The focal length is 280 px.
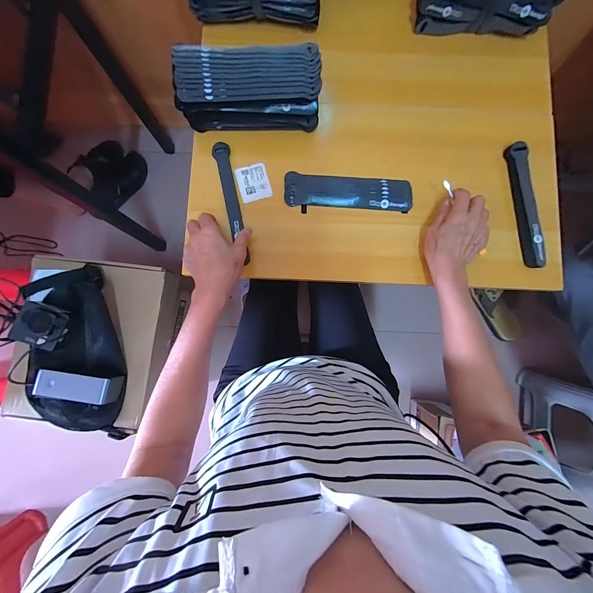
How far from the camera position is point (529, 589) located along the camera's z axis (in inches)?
5.02

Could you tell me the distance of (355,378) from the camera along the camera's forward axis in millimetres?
424

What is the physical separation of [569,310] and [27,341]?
1.113 meters

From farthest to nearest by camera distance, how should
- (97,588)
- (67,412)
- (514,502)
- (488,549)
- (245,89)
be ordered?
(67,412)
(245,89)
(514,502)
(97,588)
(488,549)

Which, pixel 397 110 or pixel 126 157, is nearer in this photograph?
pixel 397 110

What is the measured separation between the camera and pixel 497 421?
0.318m

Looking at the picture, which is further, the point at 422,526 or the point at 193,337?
the point at 193,337

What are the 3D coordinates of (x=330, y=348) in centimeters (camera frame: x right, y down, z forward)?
(6.3, 9.6, 51.9)

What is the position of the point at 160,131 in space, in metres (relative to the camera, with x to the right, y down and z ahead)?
(-0.416, -0.505, 0.853)

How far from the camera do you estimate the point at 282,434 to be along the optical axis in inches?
9.64

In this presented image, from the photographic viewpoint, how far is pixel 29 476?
1053 mm

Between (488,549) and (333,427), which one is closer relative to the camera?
(488,549)

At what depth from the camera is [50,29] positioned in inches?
19.84

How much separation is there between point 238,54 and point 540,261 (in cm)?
53.8

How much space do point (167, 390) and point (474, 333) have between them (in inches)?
15.28

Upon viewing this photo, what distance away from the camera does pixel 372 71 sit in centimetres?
55.5

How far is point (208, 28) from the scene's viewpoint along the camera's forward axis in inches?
18.63

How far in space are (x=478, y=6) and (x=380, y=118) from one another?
0.194 m

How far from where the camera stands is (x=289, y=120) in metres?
0.433

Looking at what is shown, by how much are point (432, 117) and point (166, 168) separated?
0.851m

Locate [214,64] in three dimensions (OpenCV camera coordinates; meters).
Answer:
(-0.113, -0.322, 0.387)

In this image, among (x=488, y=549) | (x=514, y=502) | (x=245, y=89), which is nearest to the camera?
(x=488, y=549)

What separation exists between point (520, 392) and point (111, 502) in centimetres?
112.3
